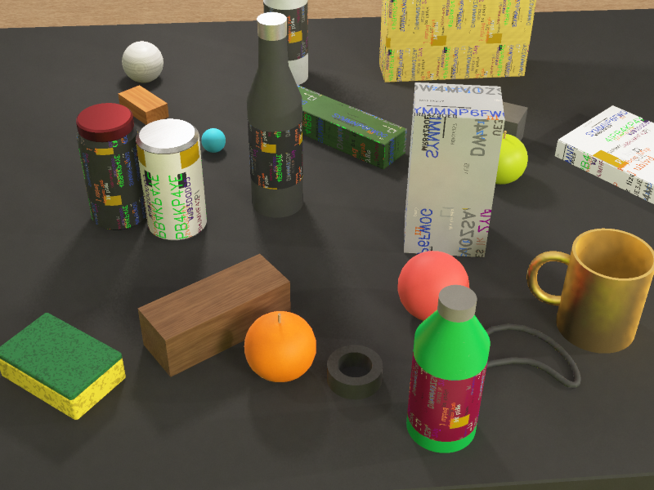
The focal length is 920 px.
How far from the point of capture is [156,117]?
1217mm

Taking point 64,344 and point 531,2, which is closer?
point 64,344

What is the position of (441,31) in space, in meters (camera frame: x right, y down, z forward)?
(0.158, -0.293, 1.269)

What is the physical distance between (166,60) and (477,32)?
0.451m

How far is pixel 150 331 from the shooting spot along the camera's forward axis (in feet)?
2.829

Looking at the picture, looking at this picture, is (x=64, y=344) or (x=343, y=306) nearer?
(x=64, y=344)

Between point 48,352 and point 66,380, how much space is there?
42 millimetres

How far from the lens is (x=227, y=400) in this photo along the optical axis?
2.772 ft

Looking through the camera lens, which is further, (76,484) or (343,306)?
(343,306)

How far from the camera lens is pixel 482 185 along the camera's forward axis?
3.111ft

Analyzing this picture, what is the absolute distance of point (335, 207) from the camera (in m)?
1.078

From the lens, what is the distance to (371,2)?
3.608 m

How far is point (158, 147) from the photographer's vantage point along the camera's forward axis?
0.950m

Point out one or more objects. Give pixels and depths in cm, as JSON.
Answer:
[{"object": "box", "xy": [452, 167], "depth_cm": 93.8}]

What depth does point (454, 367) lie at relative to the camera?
73.3 centimetres

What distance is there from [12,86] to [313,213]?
51.3 centimetres

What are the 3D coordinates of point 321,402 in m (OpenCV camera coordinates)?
(-0.005, 0.144, 0.844)

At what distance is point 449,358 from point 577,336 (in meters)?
0.219
